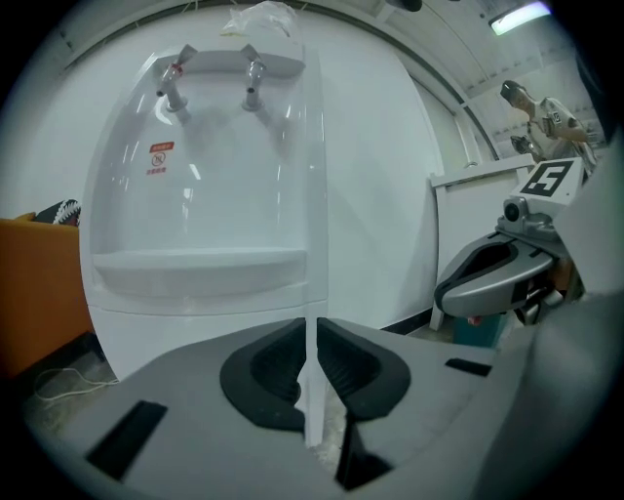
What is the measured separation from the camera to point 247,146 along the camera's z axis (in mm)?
150

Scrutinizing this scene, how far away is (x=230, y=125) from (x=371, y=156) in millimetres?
546

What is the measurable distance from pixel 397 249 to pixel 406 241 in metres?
0.068

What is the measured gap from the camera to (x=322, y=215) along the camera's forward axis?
0.457 meters

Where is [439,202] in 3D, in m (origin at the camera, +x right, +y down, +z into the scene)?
(0.665, -0.241, 0.614)

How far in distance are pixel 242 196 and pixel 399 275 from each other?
65.1cm

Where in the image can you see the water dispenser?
(195,195)

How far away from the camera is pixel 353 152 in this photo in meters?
0.483

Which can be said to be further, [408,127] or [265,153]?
[408,127]

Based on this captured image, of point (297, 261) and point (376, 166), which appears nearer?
point (297, 261)

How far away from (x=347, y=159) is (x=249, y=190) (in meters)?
0.457

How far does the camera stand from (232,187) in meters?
0.147

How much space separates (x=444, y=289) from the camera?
0.094 m

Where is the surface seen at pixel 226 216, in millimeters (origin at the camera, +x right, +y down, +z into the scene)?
(-94, -35, 146)

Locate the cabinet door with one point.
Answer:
(314, 411)

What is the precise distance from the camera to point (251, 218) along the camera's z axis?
0.156 metres

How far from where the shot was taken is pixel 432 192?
0.646 meters

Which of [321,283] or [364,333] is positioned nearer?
[364,333]

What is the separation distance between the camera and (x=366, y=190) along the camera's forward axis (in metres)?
0.505
